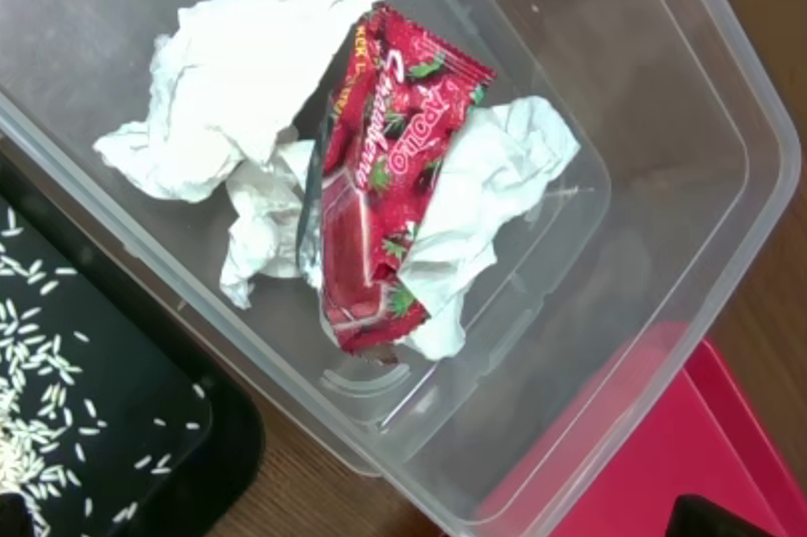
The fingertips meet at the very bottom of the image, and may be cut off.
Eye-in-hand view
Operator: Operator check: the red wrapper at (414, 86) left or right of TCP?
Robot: Right
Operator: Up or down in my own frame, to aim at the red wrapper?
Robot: Up
